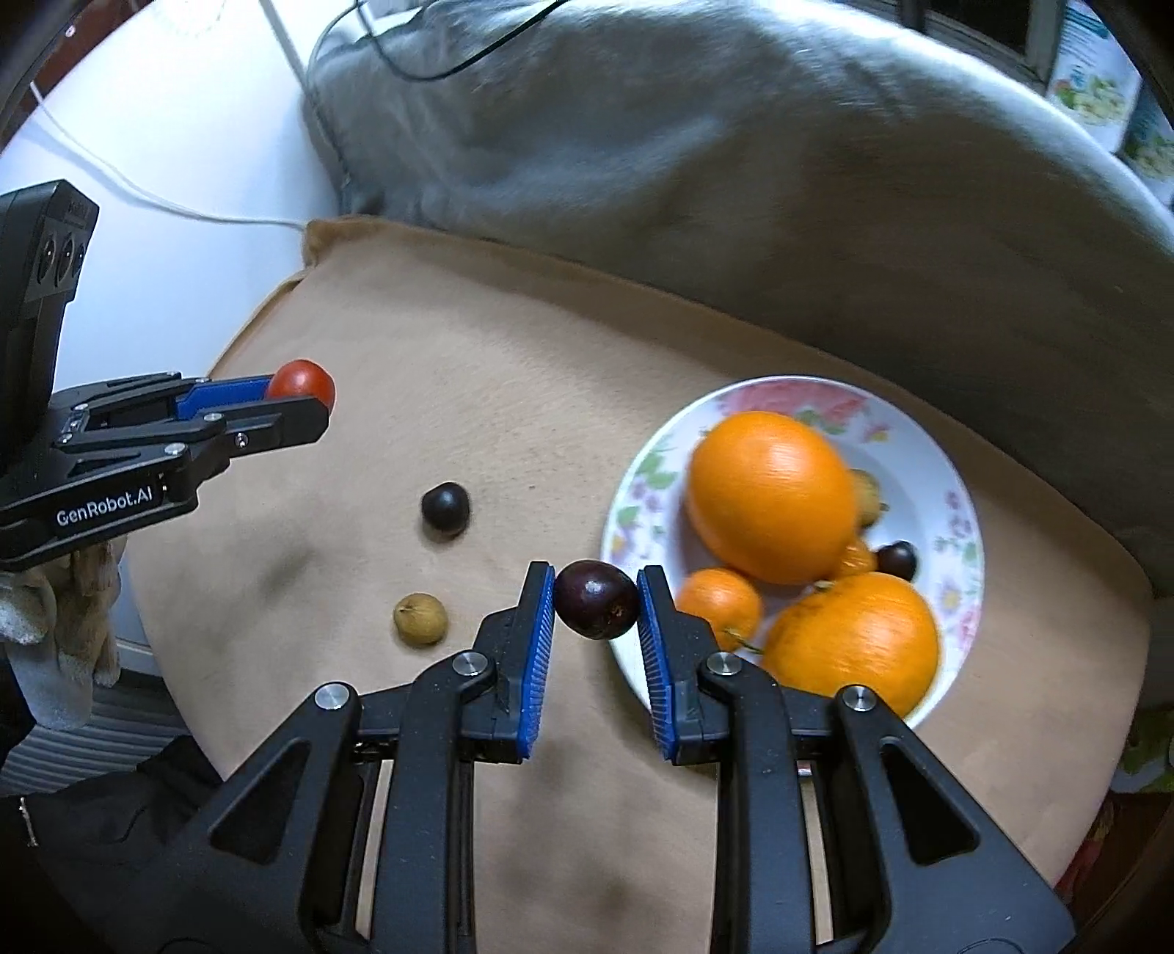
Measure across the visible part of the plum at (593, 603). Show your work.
Physical span ≈ 2.0 cm
Edge pixels: (574, 632), (617, 568)
Span in the image = √((617 − 574)² + (632 − 568)²) = 77 px
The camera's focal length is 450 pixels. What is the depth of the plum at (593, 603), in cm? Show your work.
Depth = focal length × physical span ÷ span in the image = 450 × 2.0 ÷ 77 = 11.7 cm
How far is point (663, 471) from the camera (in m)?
0.201
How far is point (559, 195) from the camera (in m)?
0.217
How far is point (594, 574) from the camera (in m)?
0.114
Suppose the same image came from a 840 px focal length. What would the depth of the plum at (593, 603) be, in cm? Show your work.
Depth = focal length × physical span ÷ span in the image = 840 × 2.0 ÷ 77 = 21.8 cm
